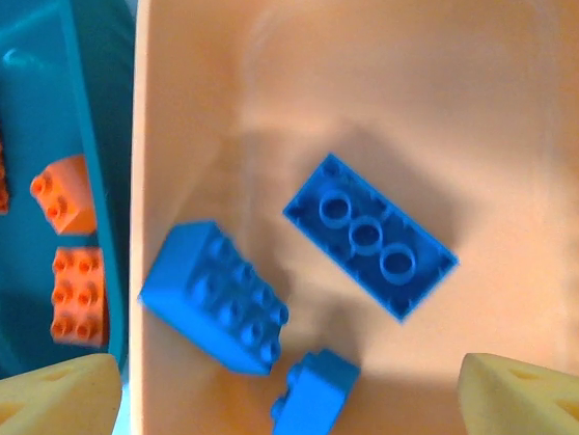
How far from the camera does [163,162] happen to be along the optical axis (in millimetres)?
153

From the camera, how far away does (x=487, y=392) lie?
82 millimetres

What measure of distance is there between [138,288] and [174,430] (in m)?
0.056

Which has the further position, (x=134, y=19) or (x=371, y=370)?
(x=134, y=19)

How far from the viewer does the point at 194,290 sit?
140 mm

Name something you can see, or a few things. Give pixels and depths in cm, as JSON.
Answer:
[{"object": "shallow orange plastic tub", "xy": [194, 91], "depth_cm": 16.8}]

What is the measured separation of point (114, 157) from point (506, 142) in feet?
0.511

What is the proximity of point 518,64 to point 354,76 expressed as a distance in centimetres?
6.6

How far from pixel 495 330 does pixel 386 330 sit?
0.043m

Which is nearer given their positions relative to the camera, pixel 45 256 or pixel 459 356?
pixel 459 356

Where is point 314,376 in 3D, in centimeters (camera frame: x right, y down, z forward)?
(1.0, 6.0, 15.4)

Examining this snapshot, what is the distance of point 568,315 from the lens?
0.497 ft

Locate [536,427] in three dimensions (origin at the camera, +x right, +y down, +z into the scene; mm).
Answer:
(41, 35, 67)

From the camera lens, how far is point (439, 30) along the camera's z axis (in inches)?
6.77

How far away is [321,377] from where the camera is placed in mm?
154

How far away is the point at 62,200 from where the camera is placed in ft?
0.652

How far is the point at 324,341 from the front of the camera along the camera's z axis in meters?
0.183

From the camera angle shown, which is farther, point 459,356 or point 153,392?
point 459,356
